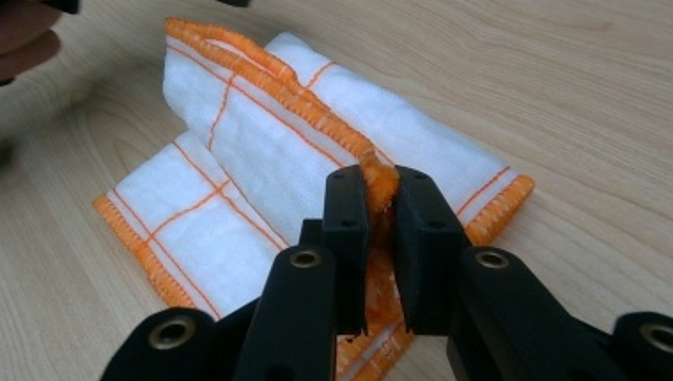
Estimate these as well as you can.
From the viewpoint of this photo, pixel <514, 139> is 17.4 cm away.
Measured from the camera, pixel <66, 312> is 16.4 cm away.
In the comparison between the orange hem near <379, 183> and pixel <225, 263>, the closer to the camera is the orange hem near <379, 183>.
